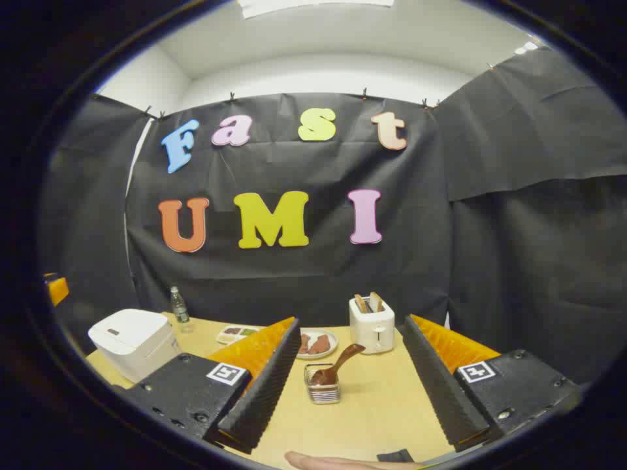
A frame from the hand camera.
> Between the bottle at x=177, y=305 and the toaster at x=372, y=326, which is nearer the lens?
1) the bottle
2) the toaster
2)
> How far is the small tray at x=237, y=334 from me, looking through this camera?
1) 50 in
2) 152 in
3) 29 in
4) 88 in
3)
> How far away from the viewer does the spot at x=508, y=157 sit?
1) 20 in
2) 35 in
1)
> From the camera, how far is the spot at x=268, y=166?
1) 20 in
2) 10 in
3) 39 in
3)
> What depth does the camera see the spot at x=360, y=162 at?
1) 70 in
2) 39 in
2)
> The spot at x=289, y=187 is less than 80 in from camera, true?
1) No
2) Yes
2)
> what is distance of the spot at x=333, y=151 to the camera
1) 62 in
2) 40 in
2)
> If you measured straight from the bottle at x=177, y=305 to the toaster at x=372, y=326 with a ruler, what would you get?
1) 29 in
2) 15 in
1)
